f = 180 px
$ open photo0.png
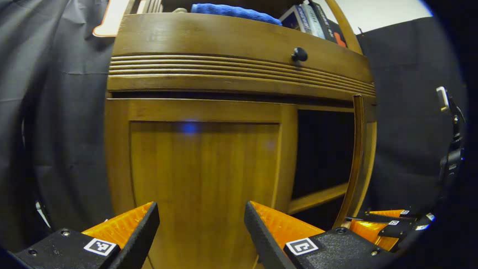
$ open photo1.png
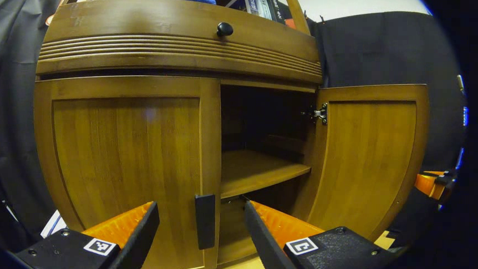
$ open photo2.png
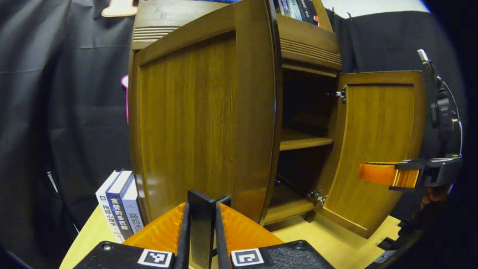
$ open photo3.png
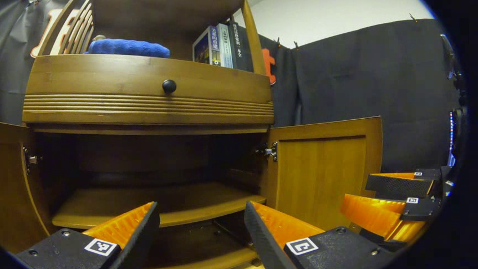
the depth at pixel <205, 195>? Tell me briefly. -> Estimated at 18.5 inches.
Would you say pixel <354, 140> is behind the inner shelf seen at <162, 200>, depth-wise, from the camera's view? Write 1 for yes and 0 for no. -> 0
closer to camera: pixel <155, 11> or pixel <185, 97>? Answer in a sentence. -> That's pixel <185, 97>.
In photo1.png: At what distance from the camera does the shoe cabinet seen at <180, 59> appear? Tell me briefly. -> Depth: 7.9 inches.
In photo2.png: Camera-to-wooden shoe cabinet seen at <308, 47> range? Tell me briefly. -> Around 14.5 inches.
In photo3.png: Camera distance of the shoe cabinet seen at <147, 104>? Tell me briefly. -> Somewhere near 10.0 inches.
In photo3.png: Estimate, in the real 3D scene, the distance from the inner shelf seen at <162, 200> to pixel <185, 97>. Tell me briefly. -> Just about 12.3 inches.
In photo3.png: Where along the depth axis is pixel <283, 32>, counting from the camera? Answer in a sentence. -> I'd estimate 52.9 inches.
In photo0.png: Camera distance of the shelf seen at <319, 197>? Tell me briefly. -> Maybe 13.5 inches.
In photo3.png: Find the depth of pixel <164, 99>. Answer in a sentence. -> Pixel <164, 99> sits about 10.8 inches away.
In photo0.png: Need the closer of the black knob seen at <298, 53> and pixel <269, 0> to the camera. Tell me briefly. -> The black knob seen at <298, 53>.
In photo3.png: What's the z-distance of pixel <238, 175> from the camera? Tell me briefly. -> Estimated at 21.3 inches.
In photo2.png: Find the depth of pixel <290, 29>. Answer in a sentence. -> The camera is 13.6 inches from pixel <290, 29>.
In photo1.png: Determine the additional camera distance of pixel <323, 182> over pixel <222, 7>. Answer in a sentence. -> It's 6.3 inches farther away.
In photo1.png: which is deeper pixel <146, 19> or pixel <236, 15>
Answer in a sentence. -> That would be pixel <236, 15>.
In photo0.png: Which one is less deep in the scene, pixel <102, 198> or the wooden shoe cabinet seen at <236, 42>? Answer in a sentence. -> The closer one is the wooden shoe cabinet seen at <236, 42>.
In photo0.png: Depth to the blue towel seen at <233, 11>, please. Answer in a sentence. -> The blue towel seen at <233, 11> sits about 9.5 inches away.
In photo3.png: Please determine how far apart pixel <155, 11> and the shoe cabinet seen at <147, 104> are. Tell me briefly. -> Close to 21.0 inches.
